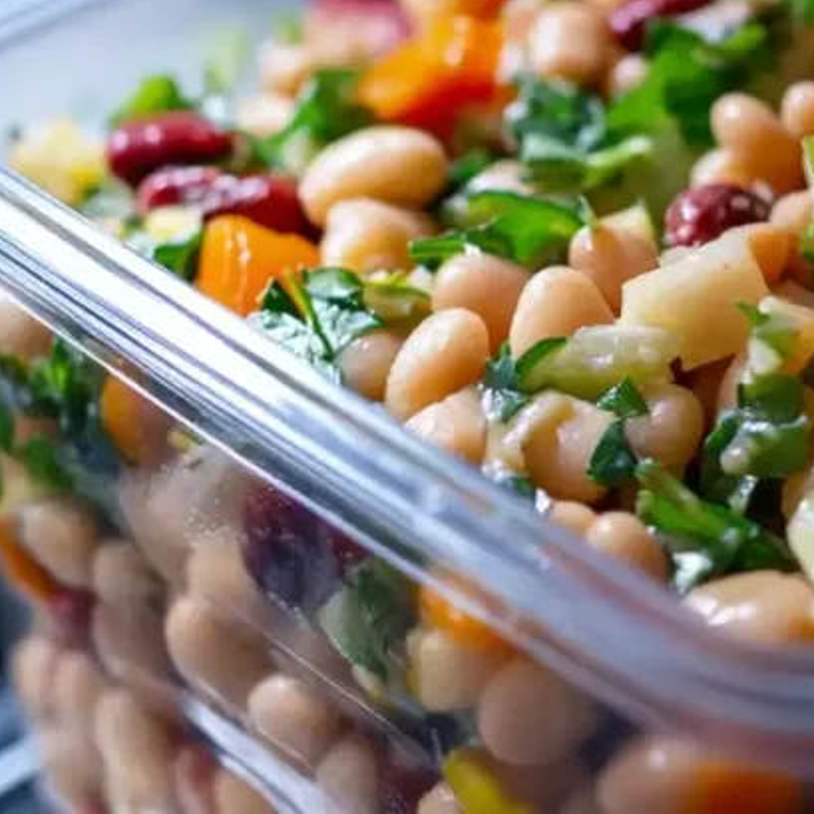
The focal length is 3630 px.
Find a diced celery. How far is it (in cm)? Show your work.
Position in the image: (606, 359)
Edges: (524, 381), (677, 343)
Apparent size = √((677 - 524)² + (381 - 343)²) = 158 px
Real size ≈ 1.1 cm
Depth = focal length × real size / apparent size = 3630 × 1.1 / 158 = 25.3 cm
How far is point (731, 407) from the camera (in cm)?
25.9
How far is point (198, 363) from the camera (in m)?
0.26
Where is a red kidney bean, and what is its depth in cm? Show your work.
Position in the image: (227, 196)
Edges: (142, 182), (303, 207)
Apparent size = √((303 - 142)² + (207 - 182)²) = 163 px
Real size ≈ 1.3 cm
Depth = focal length × real size / apparent size = 3630 × 1.3 / 163 = 29.0 cm
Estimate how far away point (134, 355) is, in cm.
26.2
